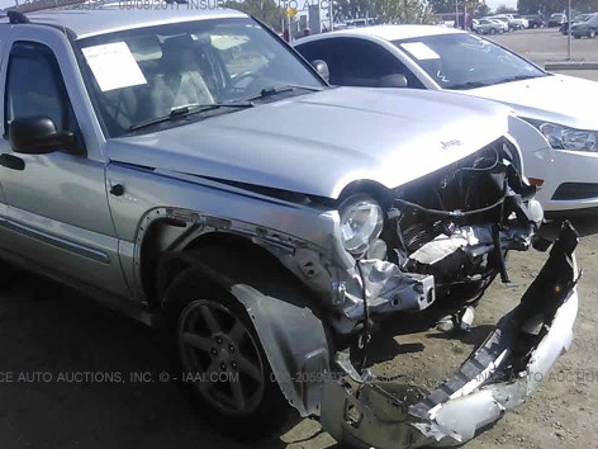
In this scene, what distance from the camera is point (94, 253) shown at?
3850mm

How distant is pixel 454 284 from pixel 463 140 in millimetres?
730

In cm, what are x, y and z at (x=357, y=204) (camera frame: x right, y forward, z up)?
(26, 302, 9)

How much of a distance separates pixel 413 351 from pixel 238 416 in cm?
130

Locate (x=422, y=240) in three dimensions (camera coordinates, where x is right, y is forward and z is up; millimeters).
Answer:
(628, 3517, -81)

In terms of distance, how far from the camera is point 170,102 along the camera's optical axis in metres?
3.86

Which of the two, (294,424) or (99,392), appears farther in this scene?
(99,392)

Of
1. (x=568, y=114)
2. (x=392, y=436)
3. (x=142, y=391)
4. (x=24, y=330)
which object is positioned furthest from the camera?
(x=568, y=114)

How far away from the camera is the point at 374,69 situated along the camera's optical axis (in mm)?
7163

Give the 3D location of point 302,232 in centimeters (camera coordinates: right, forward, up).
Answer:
(1, 285, -3)

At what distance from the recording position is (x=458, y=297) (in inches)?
144

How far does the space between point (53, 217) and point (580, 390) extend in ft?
10.3

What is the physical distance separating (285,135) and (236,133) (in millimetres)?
263

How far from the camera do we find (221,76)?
4.22m

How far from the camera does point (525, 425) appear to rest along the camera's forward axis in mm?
3441

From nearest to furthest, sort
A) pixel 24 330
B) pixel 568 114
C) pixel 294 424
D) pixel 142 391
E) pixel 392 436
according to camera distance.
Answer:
1. pixel 392 436
2. pixel 294 424
3. pixel 142 391
4. pixel 24 330
5. pixel 568 114

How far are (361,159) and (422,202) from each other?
71 cm

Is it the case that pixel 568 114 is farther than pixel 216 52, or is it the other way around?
pixel 568 114

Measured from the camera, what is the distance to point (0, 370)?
4.23 metres

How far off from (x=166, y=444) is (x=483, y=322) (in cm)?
221

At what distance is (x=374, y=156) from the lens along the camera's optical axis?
10.0 feet

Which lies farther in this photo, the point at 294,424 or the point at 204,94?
the point at 204,94

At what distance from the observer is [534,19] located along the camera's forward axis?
229 ft
